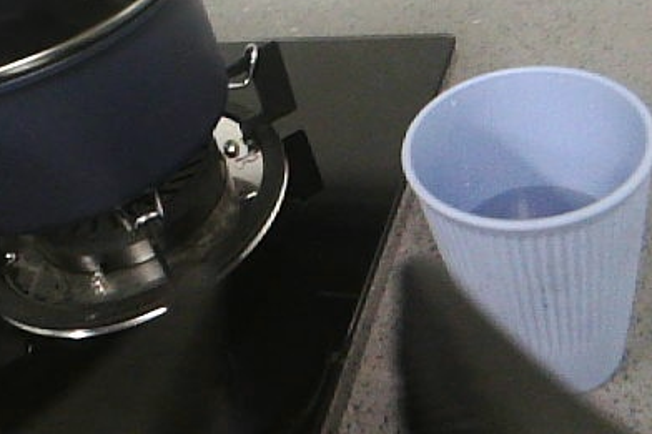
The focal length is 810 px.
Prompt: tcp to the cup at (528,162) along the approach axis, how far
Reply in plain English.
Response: The cup at (528,162) lies ahead of the gripper tips, along the gripper axis, by 7 in.

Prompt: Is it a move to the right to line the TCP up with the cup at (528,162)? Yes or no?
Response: Yes

